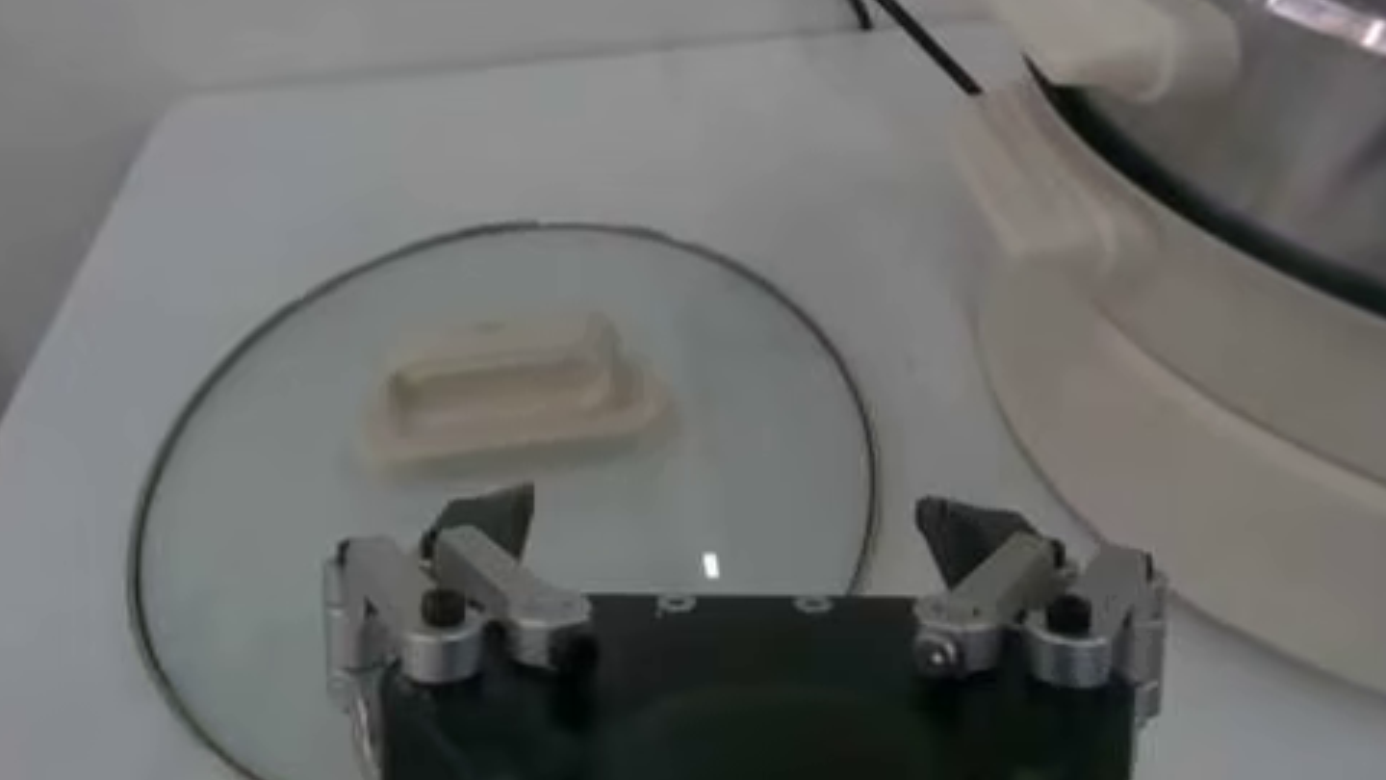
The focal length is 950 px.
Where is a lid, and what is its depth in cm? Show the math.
Location: (656, 405)
Edges: (136, 631), (822, 333)
Size in pixels = sqrt((822 - 136)^2 + (631 - 333)^2) = 748 px
True size ≈ 28.1 cm
Distance = focal length * true size / size in pixels = 950 * 28.1 / 748 = 35.7 cm
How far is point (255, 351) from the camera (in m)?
0.41
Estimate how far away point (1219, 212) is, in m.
0.24
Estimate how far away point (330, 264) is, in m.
0.46
